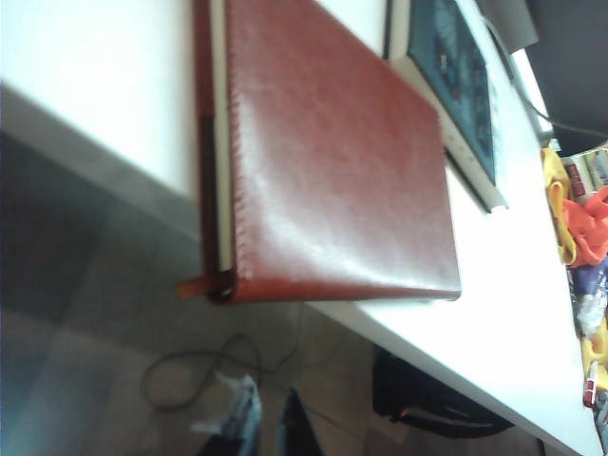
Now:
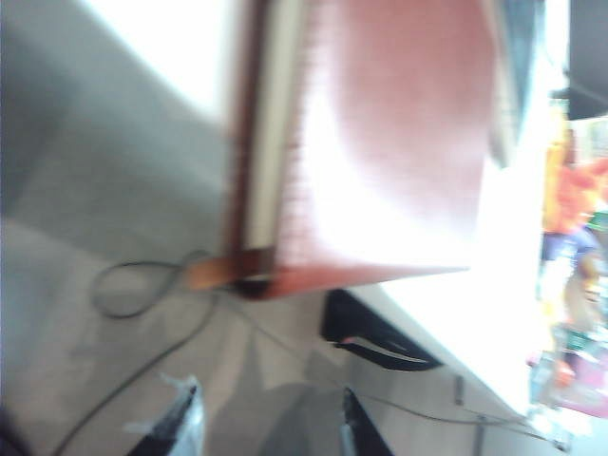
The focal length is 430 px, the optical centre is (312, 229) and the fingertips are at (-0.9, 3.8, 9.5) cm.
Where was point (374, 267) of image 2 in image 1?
[332, 280]
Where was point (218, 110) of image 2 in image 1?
[186, 188]
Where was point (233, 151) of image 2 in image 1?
[200, 210]
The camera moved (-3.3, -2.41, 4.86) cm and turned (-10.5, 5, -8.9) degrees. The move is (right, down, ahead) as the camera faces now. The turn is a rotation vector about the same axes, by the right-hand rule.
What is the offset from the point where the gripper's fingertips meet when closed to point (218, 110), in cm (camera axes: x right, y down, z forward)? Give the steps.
Match in image 1: (186, 188)
Lens distortion: small
Corrected for the turn = (186, 188) rotated by (10.5, -5, 8.9) degrees = (153, 80)
Parallax in x = 153 − 218 = -65 px
Pixels from centre = 153 − 312 = -159 px
Depth = (focal length × move right − pixels from centre × move ahead) ÷ parallax = (430 × (-3.3) − (-159) × 4.86) ÷ (-65) = (-1419 − (-772.74)) ÷ (-65) = -646.26 ÷ (-65) = 9.9 cm
Right of the camera = (x − centre x) × depth ÷ focal length = (218 − 312) × 9.9 ÷ 430 = -2.2 cm
Down from the camera = (y − centre y) × depth ÷ focal length = (110 − 229) × 9.9 ÷ 430 = -2.7 cm
Offset = (right, down, depth) − fingertips = (-2.2, -2.7, 9.9) − (-0.9, 3.8, 9.5) = (-1.3, -6.5, 0.4) cm
Between the fingers? no
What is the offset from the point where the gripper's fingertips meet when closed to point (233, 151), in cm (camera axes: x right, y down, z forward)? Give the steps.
Match in image 1: (200, 210)
Lens distortion: small
Corrected for the turn = (200, 210) rotated by (10.5, -5, 8.9) degrees = (166, 107)
Parallax in x = 166 − 233 = -67 px
Pixels from centre = 166 − 312 = -146 px
Depth = (focal length × move right − pixels from centre × move ahead) ÷ parallax = (430 × (-3.3) − (-146) × 4.86) ÷ (-67) = (-1419 − (-709.56)) ÷ (-67) = -709.44 ÷ (-67) = 10.6 cm
Right of the camera = (x − centre x) × depth ÷ focal length = (233 − 312) × 10.6 ÷ 430 = -1.9 cm
Down from the camera = (y − centre y) × depth ÷ focal length = (151 − 229) × 10.6 ÷ 430 = -1.9 cm
Offset = (right, down, depth) − fingertips = (-1.9, -1.9, 10.6) − (-0.9, 3.8, 9.5) = (-1.0, -5.7, 1.1) cm
Between the fingers? no
